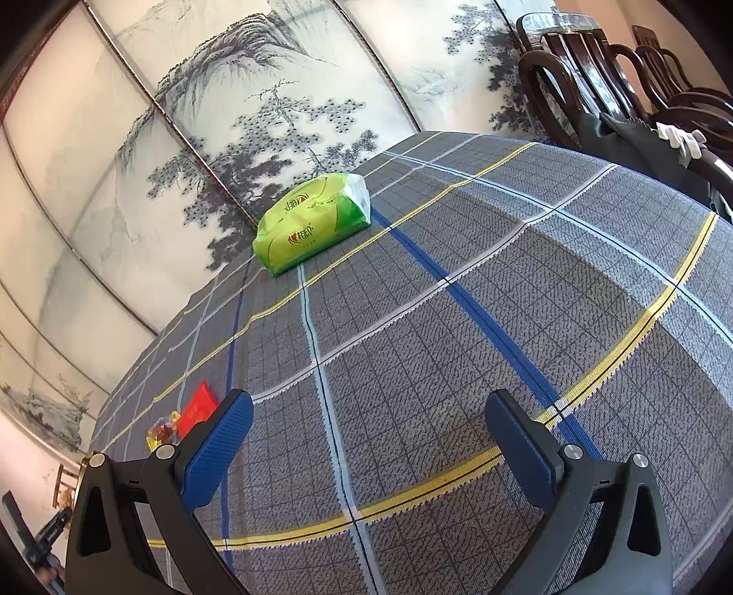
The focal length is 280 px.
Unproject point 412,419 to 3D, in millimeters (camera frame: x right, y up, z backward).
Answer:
(22, -54, -129)

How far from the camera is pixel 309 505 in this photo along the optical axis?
0.121 m

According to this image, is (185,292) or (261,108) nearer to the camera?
(261,108)

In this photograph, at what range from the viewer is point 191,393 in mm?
268

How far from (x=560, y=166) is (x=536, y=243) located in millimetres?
119

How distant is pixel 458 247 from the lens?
19.5cm

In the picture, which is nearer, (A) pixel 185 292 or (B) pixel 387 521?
(B) pixel 387 521

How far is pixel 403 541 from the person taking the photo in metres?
0.089

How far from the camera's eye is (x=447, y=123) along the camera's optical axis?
25.46 inches

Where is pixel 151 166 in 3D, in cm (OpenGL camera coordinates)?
(-51.8, 34.4, -46.0)

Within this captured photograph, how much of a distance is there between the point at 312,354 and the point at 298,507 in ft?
0.361

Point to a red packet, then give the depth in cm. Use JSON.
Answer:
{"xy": [197, 408], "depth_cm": 21.5}

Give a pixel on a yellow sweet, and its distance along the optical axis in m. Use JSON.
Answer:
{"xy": [160, 432], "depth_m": 0.216}

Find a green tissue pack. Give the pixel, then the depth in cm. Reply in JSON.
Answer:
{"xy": [313, 224], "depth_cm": 28.1}

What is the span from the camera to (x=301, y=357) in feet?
0.678

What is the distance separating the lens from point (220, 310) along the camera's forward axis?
0.378 m

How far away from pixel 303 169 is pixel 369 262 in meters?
0.495

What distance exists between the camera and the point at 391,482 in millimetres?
111

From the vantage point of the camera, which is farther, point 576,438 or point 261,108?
point 261,108

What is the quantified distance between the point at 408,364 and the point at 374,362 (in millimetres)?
23
